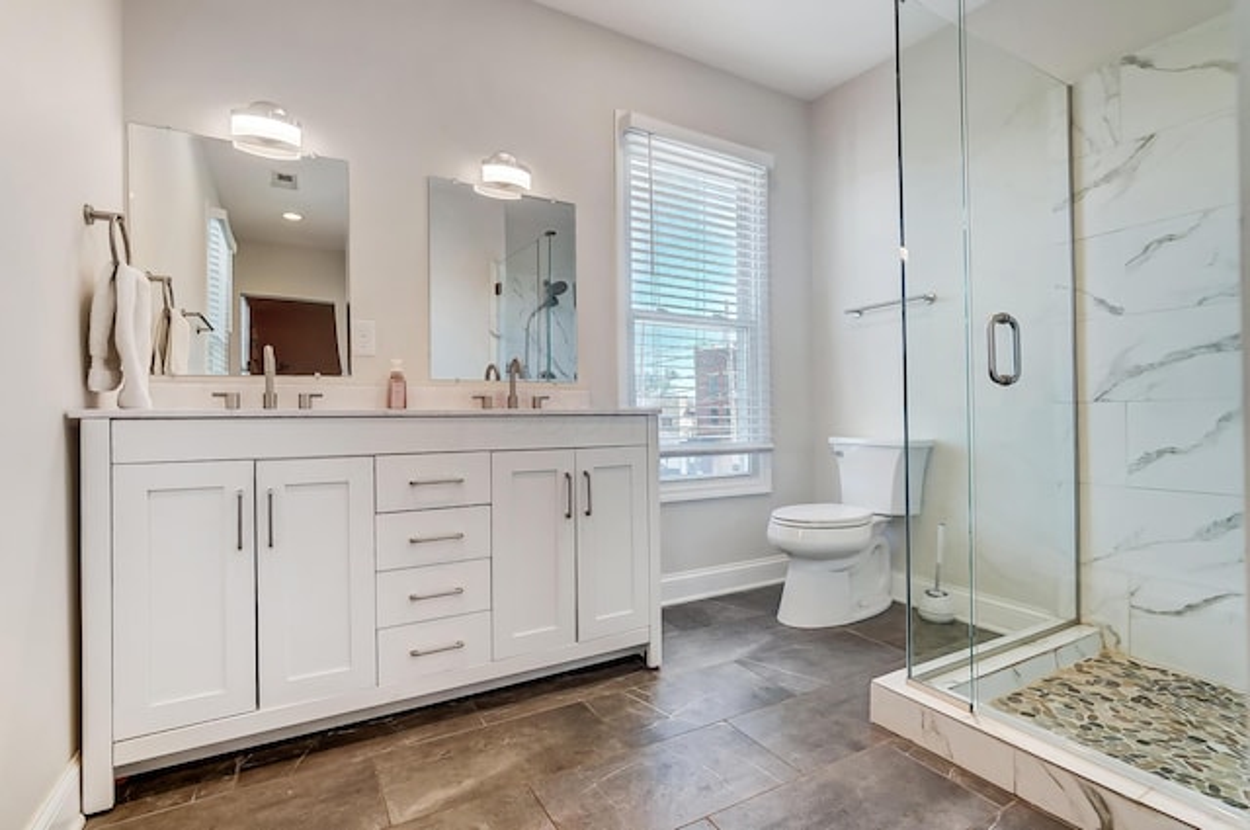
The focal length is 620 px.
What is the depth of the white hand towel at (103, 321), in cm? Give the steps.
Edge pixels: (105, 266), (104, 393)
Real size ≈ 30.8 cm
Size in pixels = sqrt((105 - 104)^2 + (393 - 266)^2) = 127 px
Distance from the camera = focal length * real size / size in pixels = 620 * 30.8 / 127 = 150.4 cm
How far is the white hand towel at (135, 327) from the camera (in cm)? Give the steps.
Edge pixels: (133, 266), (132, 409)
Real size ≈ 36.0 cm
Size in pixels = sqrt((133 - 132)^2 + (409 - 266)^2) = 143 px
Distance from the camera = focal length * real size / size in pixels = 620 * 36.0 / 143 = 156.1 cm
